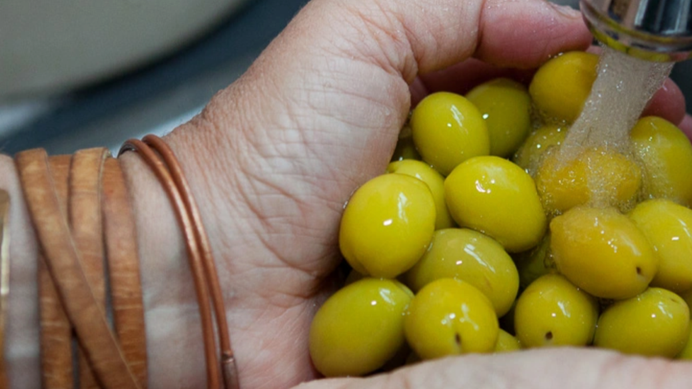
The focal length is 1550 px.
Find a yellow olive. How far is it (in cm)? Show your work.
Pixel: (469, 266)
Endpoints: (425, 253), (517, 281)
Size in the image = √((517 - 425)² + (281 - 253)²) = 96 px
True size ≈ 2.3 cm
Depth = focal length × true size / size in the image = 1550 × 2.3 / 96 = 37.1 cm
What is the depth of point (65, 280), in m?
0.351
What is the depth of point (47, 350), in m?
0.359
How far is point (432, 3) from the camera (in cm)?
40.1
